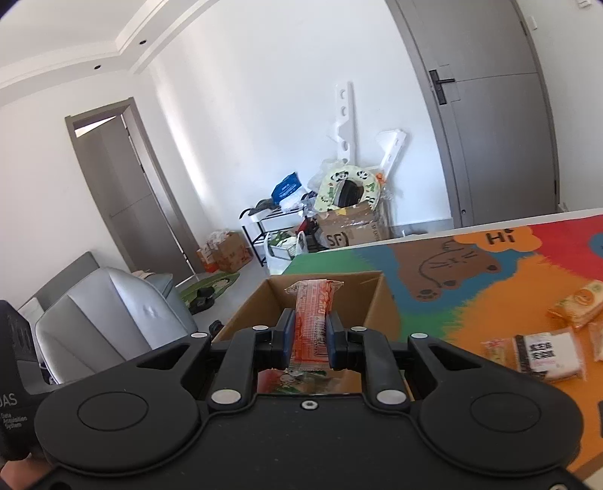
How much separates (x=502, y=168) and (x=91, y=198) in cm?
309.3

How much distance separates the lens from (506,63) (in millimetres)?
1114

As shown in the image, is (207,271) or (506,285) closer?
(506,285)

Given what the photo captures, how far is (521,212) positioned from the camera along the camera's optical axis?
5.060ft

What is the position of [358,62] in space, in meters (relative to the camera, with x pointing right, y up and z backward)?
(0.313, 1.199, -1.499)

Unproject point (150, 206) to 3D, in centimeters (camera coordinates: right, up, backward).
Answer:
(-159.1, 42.9, -247.4)

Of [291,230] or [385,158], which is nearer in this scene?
[385,158]

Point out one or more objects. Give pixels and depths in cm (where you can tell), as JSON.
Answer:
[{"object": "orange snack bar", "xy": [312, 320], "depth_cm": 13.5}, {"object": "orange-wrapped snack", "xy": [579, 303]}, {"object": "counter", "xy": [509, 290], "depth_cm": 30.3}, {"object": "green-and-red wrapper", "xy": [302, 377], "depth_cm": 26.0}]

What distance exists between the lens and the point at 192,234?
2731 mm

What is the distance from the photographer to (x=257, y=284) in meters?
2.23

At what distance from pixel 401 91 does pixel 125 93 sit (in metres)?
2.51

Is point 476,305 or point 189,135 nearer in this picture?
point 476,305

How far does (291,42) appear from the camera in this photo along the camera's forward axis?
1561mm

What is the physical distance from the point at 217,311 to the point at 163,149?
65.79 inches

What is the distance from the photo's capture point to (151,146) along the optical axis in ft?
7.66

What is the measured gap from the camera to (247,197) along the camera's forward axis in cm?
238.9

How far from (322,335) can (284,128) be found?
2039mm

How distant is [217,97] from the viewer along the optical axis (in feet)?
6.52
